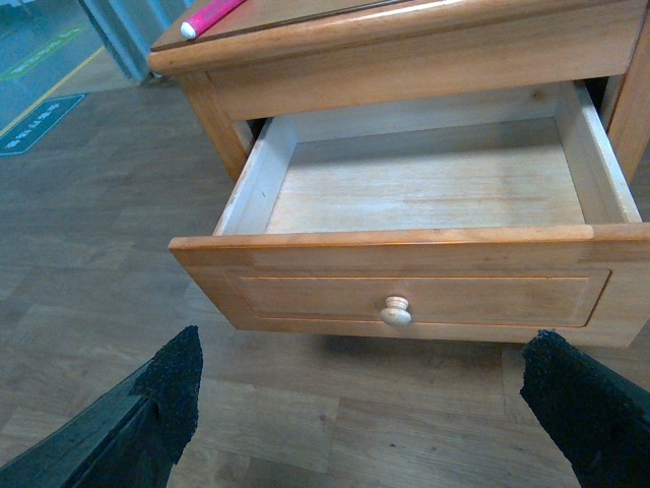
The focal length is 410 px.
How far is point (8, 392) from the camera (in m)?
0.820
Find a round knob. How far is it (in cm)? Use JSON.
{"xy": [396, 315], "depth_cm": 31.3}
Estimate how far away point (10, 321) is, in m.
0.949
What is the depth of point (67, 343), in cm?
86.4
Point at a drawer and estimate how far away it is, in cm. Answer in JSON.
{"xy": [468, 218], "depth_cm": 40.8}
